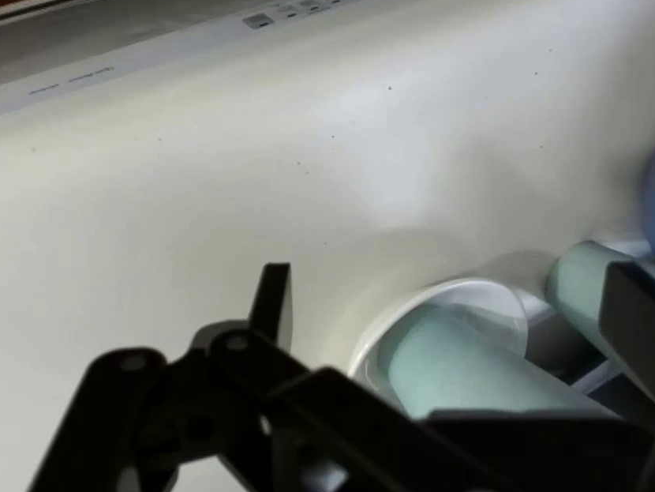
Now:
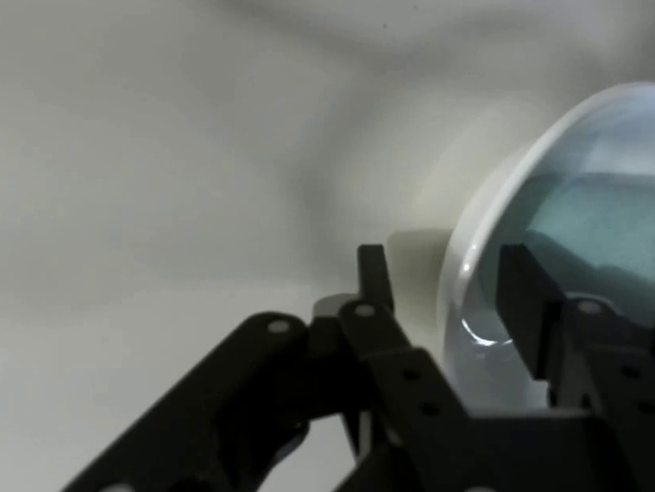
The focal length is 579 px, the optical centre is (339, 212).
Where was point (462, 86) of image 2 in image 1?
[366, 264]
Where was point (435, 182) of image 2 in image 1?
[348, 311]
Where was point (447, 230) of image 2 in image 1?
[355, 335]
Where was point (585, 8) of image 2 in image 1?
[449, 217]
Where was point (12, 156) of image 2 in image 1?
[139, 314]
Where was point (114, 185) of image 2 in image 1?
[180, 323]
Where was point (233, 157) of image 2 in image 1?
[237, 307]
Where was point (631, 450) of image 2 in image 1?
on the gripper
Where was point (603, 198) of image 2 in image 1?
[439, 331]
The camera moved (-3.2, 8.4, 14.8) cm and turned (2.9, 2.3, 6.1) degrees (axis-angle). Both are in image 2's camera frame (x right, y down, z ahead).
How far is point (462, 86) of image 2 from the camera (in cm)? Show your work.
In image 1: (366, 264)
Lens distortion: small
Without the rotation = (366, 264) rotated by (-2.9, -2.3, -6.1) degrees = (350, 292)
Disparity in y = 292 - 86 = 206 px
Pixels from centre = 292 - 212 = 80 px
Depth = (focal length × move down - pixels from centre × move ahead) / disparity = (579 × 8.4 - 80 × 14.8) / 206 = (4863.6 - 1184) / 206 = 3679.6 / 206 = 17.9 cm
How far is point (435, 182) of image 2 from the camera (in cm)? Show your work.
In image 1: (348, 311)
Lens distortion: small
Without the rotation = (348, 311) rotated by (-2.9, -2.3, -6.1) degrees = (337, 341)
Disparity in y = 341 - 182 = 159 px
Pixels from centre = 341 - 212 = 129 px
Depth = (focal length × move down - pixels from centre × move ahead) / disparity = (579 × 8.4 - 129 × 14.8) / 159 = (4863.6 - 1909.2) / 159 = 2954.4 / 159 = 18.6 cm
